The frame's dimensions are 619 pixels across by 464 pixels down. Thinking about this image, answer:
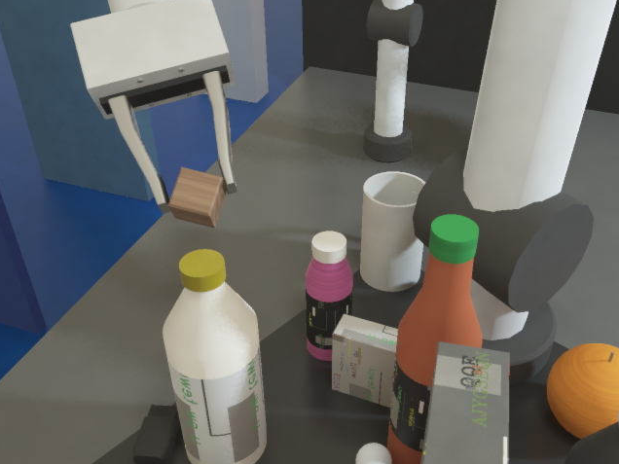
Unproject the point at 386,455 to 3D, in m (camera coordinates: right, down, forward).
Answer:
(0.061, 0.176, 0.523)

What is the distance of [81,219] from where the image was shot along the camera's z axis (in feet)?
7.787

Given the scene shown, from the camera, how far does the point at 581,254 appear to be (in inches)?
22.45

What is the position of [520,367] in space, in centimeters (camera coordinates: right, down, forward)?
(18.9, 12.1, 59.0)

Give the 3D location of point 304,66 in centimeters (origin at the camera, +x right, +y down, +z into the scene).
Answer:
(-0.9, -30.1, 121.8)

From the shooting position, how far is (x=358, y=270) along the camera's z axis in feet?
2.440

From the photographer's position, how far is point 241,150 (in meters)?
0.969

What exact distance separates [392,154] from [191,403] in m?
0.531

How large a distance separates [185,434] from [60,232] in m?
1.941

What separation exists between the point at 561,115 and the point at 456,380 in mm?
222

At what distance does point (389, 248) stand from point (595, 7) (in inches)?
12.46

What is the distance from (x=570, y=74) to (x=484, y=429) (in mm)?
259

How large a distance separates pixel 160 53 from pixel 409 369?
321 millimetres

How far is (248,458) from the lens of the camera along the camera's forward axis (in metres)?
0.539

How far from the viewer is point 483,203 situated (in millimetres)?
534

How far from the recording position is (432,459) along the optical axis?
1.093 ft

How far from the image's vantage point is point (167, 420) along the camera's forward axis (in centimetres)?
56.4

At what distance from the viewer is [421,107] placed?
3.535 ft
